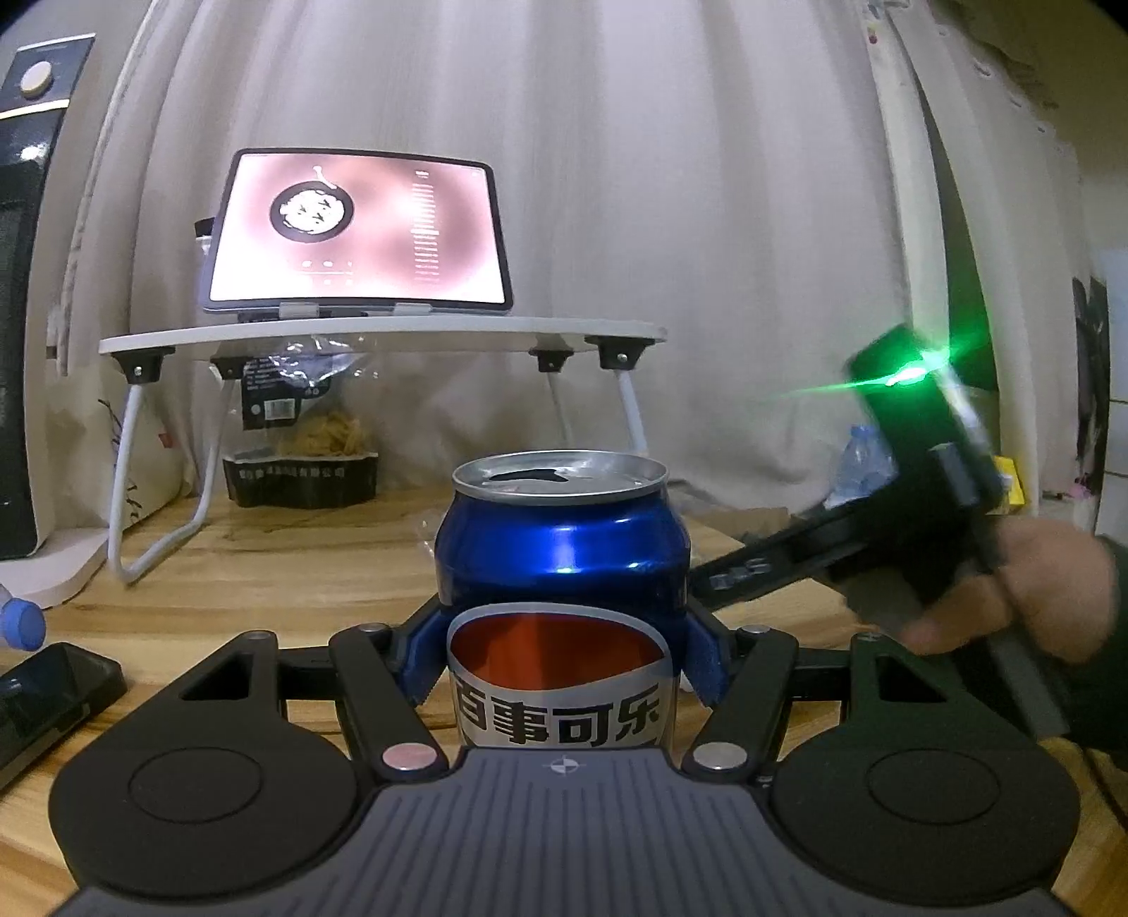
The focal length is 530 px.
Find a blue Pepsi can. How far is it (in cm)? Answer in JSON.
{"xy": [561, 556], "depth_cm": 10.0}
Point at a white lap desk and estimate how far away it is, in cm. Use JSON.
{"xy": [381, 336], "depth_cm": 36.1}
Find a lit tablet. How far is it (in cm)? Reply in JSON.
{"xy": [356, 231], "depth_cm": 35.8}
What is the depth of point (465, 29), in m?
0.599
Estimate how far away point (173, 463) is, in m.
0.624
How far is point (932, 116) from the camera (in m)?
0.926
